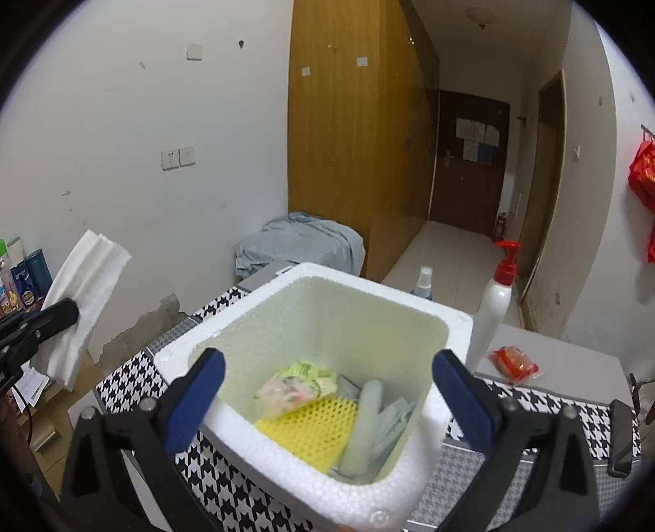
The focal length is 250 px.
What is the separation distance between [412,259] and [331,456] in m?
2.370

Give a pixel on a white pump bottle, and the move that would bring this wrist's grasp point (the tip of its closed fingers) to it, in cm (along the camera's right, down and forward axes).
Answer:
(493, 303), offset (20.1, -0.6, 12.8)

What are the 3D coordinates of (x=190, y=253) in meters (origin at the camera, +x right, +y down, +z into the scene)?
(-0.660, -0.120, 1.077)

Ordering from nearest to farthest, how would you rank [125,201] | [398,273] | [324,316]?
[324,316], [125,201], [398,273]

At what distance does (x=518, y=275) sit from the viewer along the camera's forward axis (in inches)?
85.27

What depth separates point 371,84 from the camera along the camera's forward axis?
1004mm

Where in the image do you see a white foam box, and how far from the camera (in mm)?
(450,323), 175 mm

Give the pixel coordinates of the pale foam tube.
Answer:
(362, 422)

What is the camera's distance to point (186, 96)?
29.14 inches

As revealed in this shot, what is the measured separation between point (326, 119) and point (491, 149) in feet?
9.179

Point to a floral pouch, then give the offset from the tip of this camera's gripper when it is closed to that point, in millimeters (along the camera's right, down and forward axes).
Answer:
[292,387], offset (-36, 69, 96)

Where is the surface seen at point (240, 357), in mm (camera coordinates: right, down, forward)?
(-70, 64, 186)

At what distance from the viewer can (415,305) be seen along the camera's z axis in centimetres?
19.6

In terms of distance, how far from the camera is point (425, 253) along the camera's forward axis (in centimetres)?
254.4

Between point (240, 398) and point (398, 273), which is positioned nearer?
point (240, 398)

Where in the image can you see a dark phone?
[622, 438]

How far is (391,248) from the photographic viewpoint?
2.011 metres

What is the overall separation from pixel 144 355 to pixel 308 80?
5.083ft

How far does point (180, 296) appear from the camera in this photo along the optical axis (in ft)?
3.557

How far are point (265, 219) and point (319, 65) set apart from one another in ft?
3.352

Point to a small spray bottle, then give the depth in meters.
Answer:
(424, 280), 0.328 meters

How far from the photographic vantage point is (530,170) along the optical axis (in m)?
1.842

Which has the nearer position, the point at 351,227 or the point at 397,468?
the point at 397,468
